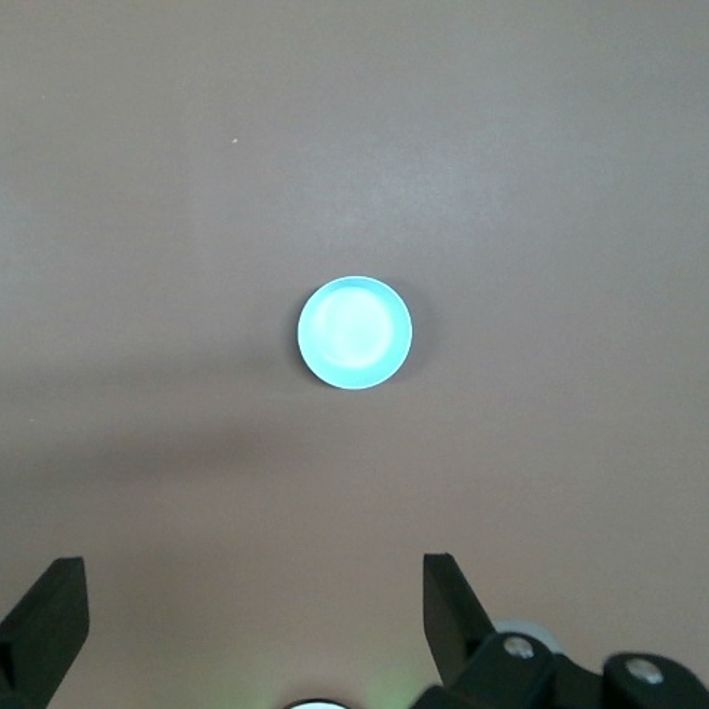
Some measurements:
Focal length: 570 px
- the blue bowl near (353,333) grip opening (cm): 12
